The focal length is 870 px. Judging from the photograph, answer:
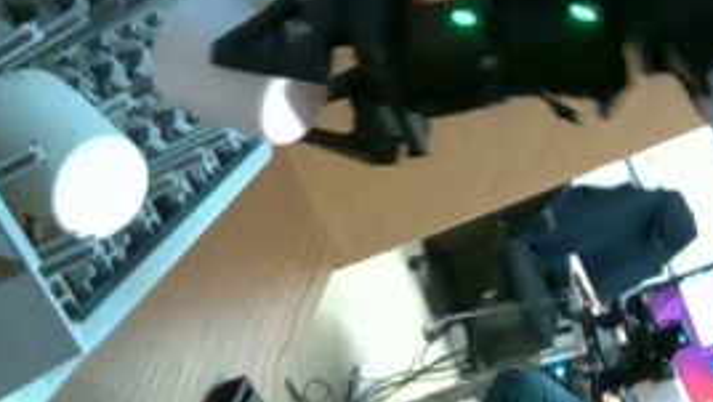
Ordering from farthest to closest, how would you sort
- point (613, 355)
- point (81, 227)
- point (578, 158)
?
point (613, 355) > point (578, 158) > point (81, 227)

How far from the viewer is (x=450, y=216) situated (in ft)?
3.211

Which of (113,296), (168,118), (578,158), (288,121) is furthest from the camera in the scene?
(578,158)

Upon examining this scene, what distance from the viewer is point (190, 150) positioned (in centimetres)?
70.5

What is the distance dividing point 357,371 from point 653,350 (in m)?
1.034

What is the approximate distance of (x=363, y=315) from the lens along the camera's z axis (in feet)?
10.635

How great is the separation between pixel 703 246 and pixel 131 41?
3460 millimetres

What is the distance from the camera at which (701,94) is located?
0.409 meters

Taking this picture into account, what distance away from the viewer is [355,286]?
326.7cm

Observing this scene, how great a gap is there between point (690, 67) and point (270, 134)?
0.219m

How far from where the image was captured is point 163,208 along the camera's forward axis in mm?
664

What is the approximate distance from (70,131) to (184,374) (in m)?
0.250

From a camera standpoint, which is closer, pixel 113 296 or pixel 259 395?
pixel 113 296

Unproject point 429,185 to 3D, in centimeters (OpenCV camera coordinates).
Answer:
(8.0, -1.6, 96.9)

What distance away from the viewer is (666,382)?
2997mm

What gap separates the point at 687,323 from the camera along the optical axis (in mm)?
3155

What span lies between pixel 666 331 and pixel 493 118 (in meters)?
2.328

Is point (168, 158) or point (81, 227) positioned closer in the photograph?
point (81, 227)

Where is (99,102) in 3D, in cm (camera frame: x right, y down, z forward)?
(-18.3, -6.9, 62.1)

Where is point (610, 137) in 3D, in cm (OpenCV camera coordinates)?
(25.9, -6.3, 90.7)

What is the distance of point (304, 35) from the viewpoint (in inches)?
17.47

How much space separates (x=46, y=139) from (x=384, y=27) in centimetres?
17.7

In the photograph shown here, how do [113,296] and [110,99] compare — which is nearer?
[113,296]
